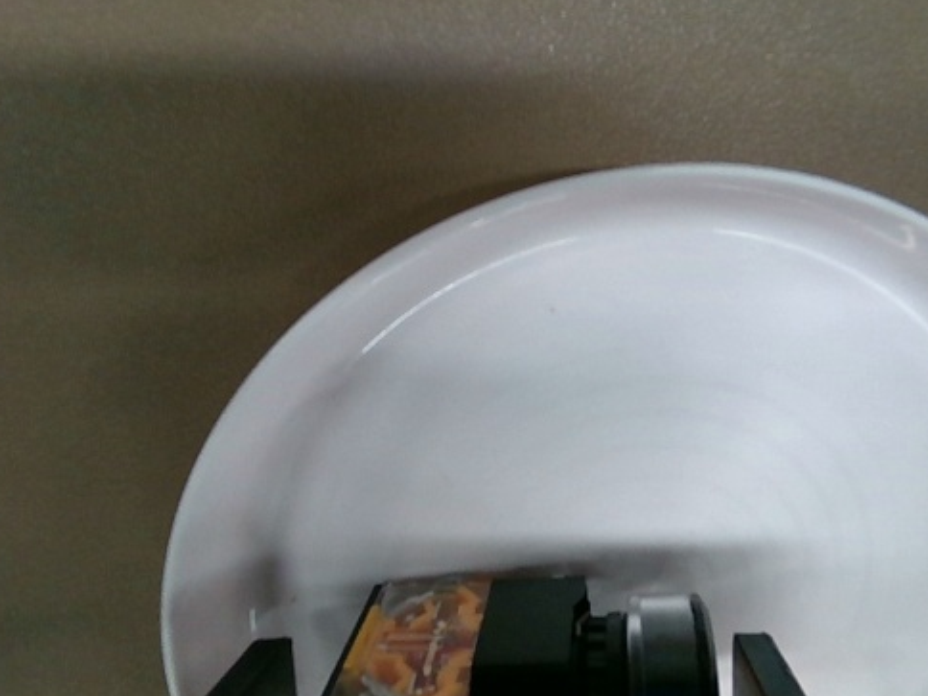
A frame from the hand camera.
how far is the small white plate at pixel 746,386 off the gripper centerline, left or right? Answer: 4.6 cm right
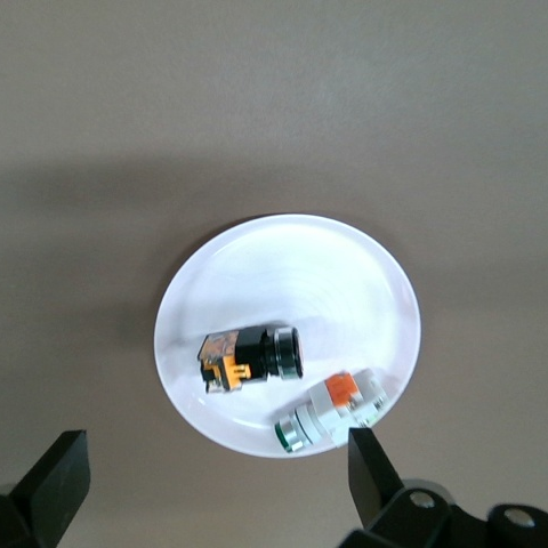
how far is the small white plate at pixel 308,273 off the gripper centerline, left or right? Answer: 5.5 cm right
